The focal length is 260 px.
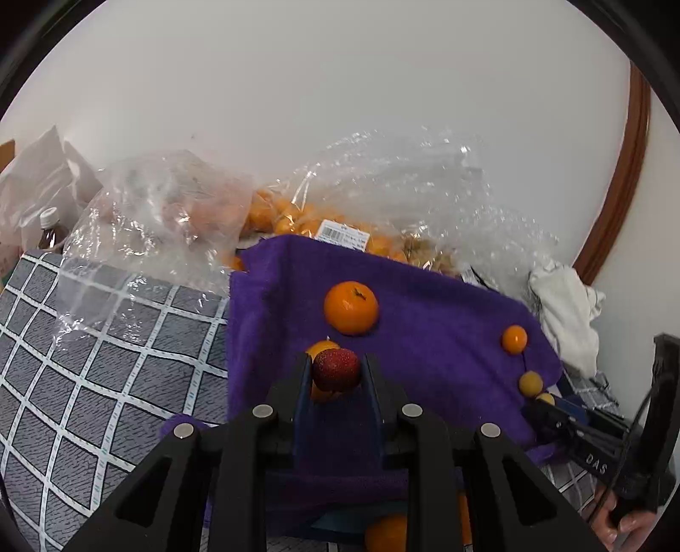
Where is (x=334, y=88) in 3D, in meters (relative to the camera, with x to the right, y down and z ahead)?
(-0.001, -0.275, 0.269)

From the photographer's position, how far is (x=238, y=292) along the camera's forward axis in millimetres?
169

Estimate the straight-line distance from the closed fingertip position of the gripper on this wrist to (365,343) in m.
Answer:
0.08

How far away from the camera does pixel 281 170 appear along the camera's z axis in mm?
326

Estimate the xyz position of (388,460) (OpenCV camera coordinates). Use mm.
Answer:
(15, 49, 65)

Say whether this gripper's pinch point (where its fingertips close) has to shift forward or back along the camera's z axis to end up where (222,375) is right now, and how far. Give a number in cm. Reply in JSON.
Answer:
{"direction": "forward", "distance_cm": 1.9}

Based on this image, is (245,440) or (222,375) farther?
(222,375)

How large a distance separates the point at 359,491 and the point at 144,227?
24.7 cm

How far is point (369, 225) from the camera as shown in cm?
32.0

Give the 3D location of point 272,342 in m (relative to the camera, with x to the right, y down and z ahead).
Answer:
(-0.040, 0.030, 0.159)

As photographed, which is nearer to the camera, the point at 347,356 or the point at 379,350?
the point at 347,356

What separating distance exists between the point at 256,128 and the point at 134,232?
0.730ft

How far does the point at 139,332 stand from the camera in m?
0.14

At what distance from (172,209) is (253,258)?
0.305 feet

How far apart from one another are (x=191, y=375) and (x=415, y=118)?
0.40m

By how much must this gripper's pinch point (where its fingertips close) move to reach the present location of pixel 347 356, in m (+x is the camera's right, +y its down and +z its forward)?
(0.005, -0.008, -0.018)

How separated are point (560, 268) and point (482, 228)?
204mm

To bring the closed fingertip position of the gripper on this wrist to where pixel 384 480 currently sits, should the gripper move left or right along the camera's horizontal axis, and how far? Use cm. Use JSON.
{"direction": "right", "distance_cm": 2.3}

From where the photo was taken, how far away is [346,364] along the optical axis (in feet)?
0.36

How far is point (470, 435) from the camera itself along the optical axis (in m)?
0.07

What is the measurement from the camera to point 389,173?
1.039ft

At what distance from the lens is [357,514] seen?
10.4 centimetres

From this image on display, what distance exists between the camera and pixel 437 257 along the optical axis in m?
0.32

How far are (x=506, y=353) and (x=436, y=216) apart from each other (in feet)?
0.68

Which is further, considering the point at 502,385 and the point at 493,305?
the point at 493,305

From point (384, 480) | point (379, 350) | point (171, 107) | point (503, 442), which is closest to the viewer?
point (503, 442)

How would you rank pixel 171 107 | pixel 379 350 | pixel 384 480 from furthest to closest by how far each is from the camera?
pixel 171 107 > pixel 379 350 > pixel 384 480
